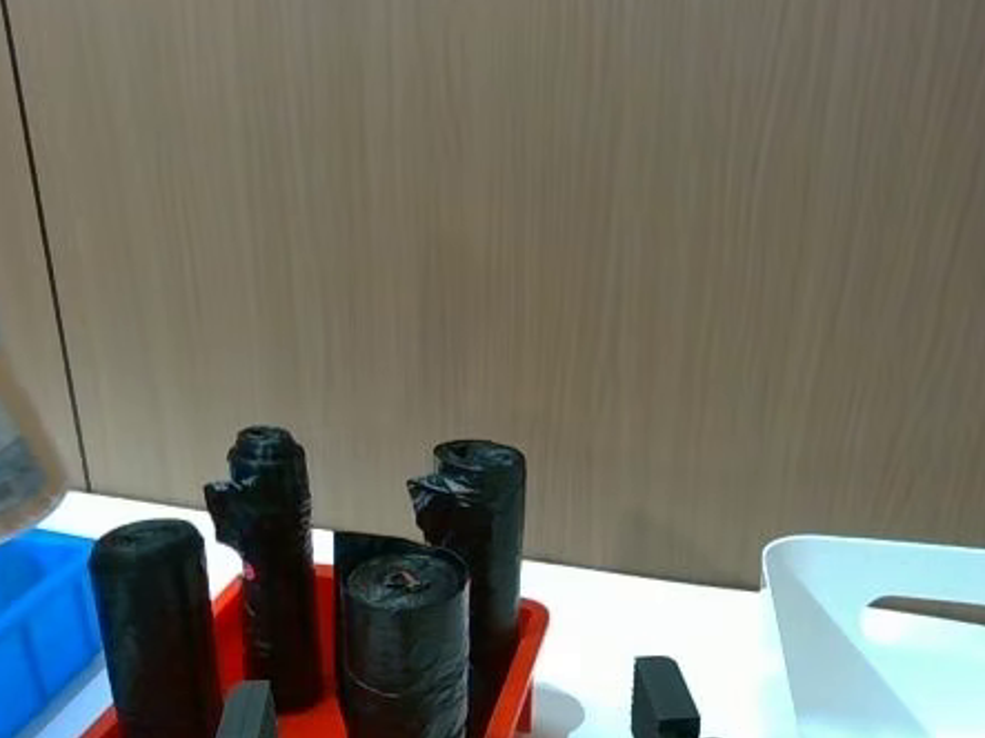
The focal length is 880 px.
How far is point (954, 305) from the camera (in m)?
0.509
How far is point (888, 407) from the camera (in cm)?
54.1
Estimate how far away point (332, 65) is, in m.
0.574
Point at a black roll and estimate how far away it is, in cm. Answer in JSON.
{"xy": [150, 565], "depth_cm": 33.5}
